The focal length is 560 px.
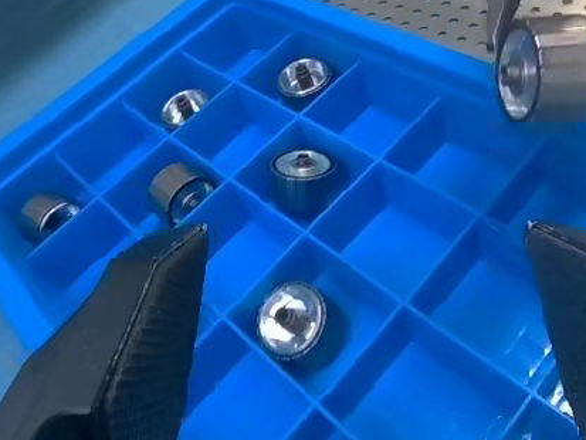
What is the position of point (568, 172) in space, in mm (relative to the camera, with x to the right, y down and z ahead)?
(125, -21, 246)

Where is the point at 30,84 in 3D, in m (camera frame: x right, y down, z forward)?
(-0.218, -0.112, 0.457)

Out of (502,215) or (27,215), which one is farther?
(27,215)

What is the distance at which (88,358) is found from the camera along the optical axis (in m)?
0.066

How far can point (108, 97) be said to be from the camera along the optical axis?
0.335 m

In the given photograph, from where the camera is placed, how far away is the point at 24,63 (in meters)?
0.478

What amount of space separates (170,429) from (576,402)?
0.063 meters

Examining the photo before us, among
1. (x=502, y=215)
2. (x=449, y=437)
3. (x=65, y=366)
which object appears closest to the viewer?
(x=65, y=366)

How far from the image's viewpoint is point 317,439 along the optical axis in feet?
0.708

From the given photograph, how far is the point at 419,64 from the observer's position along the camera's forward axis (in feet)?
0.906

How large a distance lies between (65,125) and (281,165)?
0.136 meters

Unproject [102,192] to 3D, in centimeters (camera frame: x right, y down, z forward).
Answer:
(-10.3, -1.5, 30.2)

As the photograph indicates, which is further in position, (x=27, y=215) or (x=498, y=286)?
(x=27, y=215)

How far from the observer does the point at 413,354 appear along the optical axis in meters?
0.231

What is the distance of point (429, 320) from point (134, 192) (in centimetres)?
17.6

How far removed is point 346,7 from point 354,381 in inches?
11.48

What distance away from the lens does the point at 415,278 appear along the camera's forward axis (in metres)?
0.251

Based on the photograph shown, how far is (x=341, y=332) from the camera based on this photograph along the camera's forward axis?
24.7 cm

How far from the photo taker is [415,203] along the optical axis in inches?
10.31

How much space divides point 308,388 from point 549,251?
16.3 cm

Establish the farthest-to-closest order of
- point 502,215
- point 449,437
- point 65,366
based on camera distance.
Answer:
point 502,215 → point 449,437 → point 65,366

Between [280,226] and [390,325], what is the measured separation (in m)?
0.076

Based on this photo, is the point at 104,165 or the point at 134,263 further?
the point at 104,165
